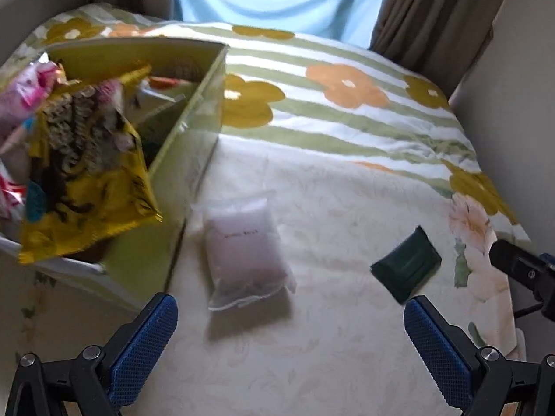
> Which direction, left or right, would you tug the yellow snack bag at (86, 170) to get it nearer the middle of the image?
right
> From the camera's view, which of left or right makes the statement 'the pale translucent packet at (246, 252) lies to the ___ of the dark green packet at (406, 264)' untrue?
right
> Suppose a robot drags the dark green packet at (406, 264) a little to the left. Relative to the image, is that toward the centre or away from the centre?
toward the centre
